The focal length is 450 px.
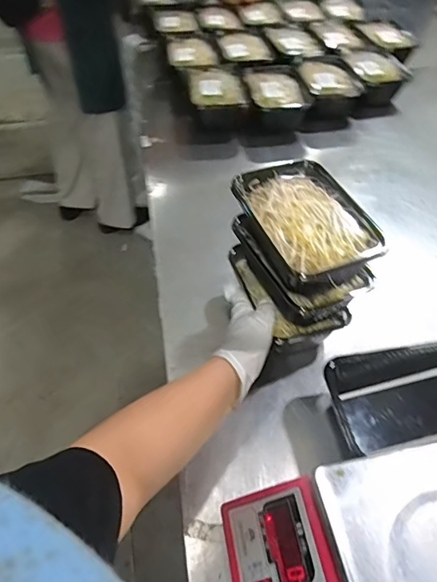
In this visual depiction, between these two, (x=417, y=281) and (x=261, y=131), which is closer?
(x=417, y=281)

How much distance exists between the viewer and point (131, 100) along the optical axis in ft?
4.541

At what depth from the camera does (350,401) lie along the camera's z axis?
56.0 centimetres

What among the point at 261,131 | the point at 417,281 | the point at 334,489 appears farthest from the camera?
the point at 261,131

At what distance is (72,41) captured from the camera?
123.5 cm

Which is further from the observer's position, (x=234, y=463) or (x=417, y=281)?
(x=417, y=281)

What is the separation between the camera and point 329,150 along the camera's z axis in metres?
0.926

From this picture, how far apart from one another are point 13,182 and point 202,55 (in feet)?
4.598

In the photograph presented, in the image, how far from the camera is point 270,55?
107.3 cm

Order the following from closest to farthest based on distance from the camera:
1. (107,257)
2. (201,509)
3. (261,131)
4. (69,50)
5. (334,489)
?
(334,489) < (201,509) < (261,131) < (69,50) < (107,257)

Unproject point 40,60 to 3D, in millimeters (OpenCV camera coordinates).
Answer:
(-518, -672, 1316)

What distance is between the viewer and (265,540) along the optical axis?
423mm

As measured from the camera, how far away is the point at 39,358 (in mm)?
1538

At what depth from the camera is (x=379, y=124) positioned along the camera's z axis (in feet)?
3.299

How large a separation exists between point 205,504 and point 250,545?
76 millimetres

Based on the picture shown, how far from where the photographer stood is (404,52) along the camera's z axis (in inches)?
44.23

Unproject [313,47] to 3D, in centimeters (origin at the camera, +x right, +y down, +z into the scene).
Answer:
(23.5, -60.0, 111.4)

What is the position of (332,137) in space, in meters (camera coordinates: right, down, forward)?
(0.243, -0.328, 0.967)

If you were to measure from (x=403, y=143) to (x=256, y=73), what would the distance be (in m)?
0.350

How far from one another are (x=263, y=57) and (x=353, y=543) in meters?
1.026

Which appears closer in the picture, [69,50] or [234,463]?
[234,463]

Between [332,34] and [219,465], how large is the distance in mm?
1090

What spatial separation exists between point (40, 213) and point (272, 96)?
136.9 centimetres
